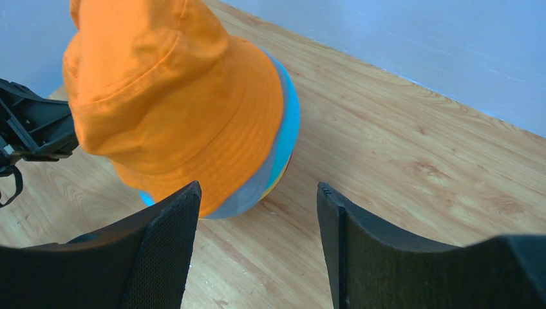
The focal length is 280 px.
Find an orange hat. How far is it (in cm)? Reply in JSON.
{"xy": [173, 85], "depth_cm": 19.2}
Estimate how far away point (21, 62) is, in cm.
57.8
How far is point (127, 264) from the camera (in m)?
0.072
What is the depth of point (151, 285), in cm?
8.7
